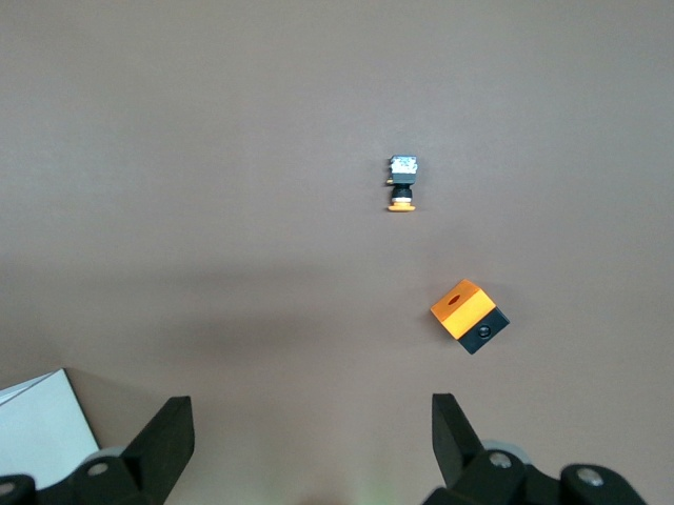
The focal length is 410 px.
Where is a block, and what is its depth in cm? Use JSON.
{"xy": [469, 315], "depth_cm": 55.3}
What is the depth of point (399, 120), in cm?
59.1
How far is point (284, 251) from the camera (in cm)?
61.9
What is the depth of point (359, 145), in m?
0.596
